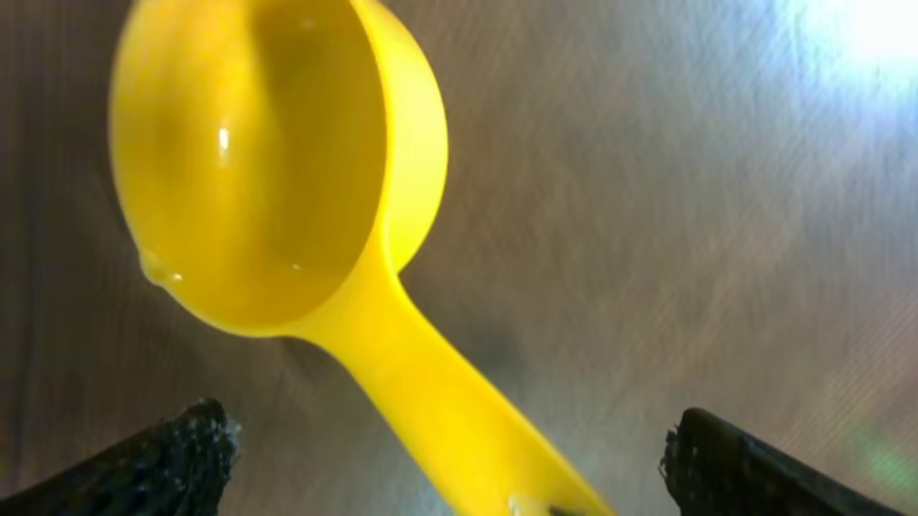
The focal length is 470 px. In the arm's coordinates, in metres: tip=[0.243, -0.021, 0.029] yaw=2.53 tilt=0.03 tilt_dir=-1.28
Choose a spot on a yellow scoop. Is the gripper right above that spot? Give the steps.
Yellow scoop: pixel (278, 122)
Where the gripper would land: (459, 320)
Error right in the picture: about -0.045 m
Error up in the picture: about 0.055 m
Picture right, in the arm's axes = (cos(yaw), sin(yaw)) = (cos(2.53), sin(2.53)) = (-0.819, 0.574)
Picture up, in the arm's axes = (-sin(yaw), cos(yaw)) = (-0.574, -0.819)
Move = error right * picture right + error up * picture up = -0.045 * (-0.819, 0.574) + 0.055 * (-0.574, -0.819) = (0.005, -0.071) m
New position = tip + move = (0.243, -0.021) + (0.005, -0.071) = (0.248, -0.092) m
Length of the move = sqrt(0.005^2 + (-0.071)^2) = 0.071 m
Lined up (within 0.02 m)? 0.071 >= 0.02, so no
